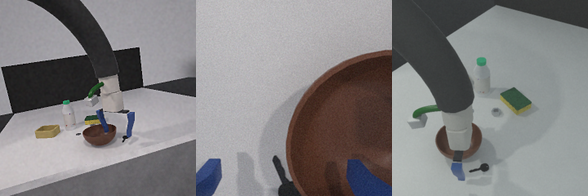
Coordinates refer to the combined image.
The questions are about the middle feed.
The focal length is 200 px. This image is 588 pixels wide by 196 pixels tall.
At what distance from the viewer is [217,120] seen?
171 mm

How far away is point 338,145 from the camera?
6.91 inches

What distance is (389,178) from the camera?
0.168 meters

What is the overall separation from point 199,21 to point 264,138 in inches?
4.28

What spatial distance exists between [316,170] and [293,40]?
10.4cm

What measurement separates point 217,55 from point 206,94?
0.112ft

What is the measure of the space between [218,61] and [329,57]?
88mm

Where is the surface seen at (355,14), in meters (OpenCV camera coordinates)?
(0.046, -0.063, 0.153)

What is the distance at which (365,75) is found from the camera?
154mm

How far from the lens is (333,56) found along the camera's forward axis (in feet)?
0.526

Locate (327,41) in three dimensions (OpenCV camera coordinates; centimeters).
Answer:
(2.6, -4.4, 15.7)

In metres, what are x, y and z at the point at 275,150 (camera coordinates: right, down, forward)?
(-0.017, 0.047, 0.180)

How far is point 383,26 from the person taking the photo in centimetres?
15.6

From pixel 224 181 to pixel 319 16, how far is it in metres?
0.168

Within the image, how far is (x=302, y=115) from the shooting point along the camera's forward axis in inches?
5.80

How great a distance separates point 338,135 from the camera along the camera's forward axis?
173 millimetres

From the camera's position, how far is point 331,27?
0.508 feet
